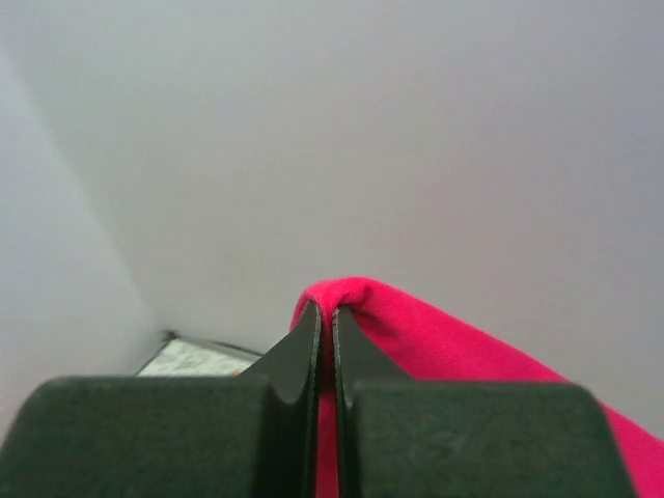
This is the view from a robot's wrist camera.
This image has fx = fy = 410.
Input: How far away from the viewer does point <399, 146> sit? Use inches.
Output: Somewhere near 19.6 inches.
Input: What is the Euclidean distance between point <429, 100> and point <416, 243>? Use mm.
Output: 195 millimetres
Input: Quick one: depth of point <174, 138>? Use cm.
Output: Approximately 66.6 centimetres.
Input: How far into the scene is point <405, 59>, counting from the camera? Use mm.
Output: The camera is 440 millimetres from point <405, 59>.
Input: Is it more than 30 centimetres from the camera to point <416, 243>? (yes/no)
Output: yes
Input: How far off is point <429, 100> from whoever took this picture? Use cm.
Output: 45.3 centimetres, roughly.
